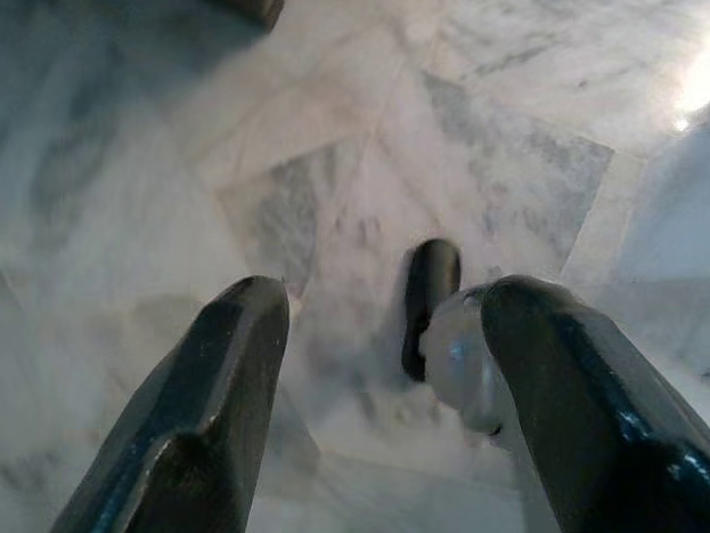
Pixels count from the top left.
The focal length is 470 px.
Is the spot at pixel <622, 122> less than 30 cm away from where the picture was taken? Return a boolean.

False

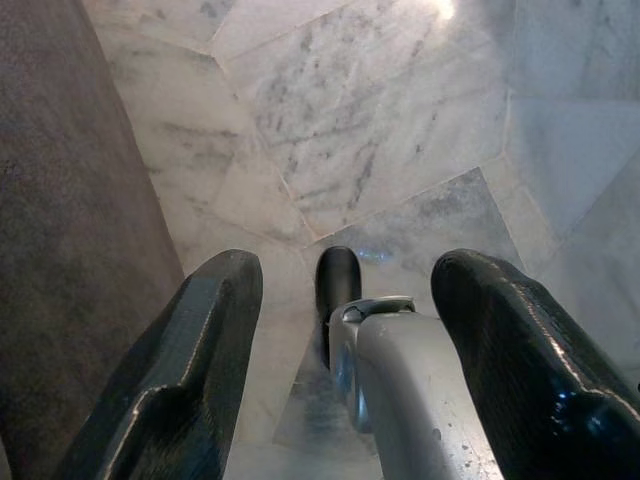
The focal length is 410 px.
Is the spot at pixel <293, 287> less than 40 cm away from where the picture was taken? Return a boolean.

False

